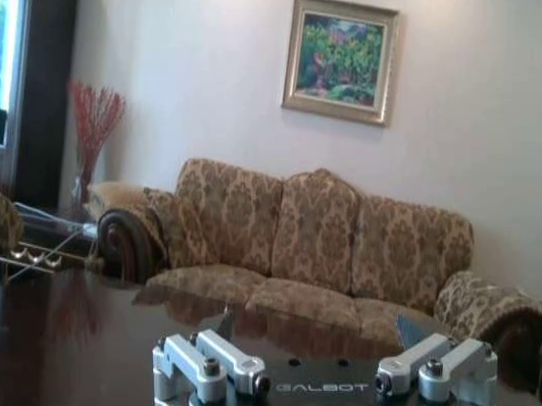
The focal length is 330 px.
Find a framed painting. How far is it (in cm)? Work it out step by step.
Location: (342, 49)
Edges: (289, 54), (391, 66)
Size in pixels = sqrt((391 - 289)^2 + (66 - 54)^2) = 103 px
True size: about 77.5 cm
Depth = focal length * true size / size in pixels = 330 * 77.5 / 103 = 248.3 cm
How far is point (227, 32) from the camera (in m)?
2.62
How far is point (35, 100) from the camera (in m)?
2.45
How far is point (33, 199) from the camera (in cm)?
253.1
